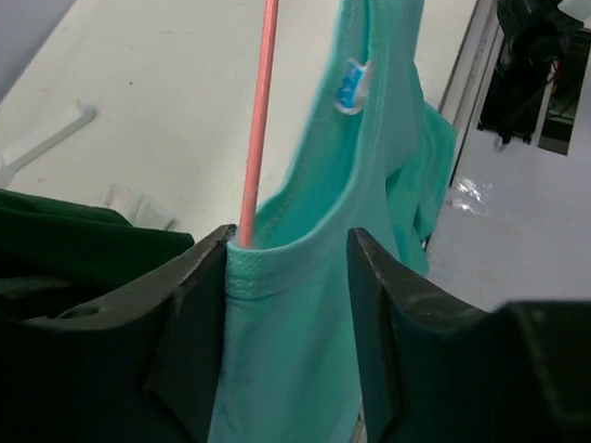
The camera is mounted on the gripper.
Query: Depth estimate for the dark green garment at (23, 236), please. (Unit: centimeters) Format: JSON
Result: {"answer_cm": 30.7}
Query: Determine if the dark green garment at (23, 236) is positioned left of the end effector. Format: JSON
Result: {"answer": true}
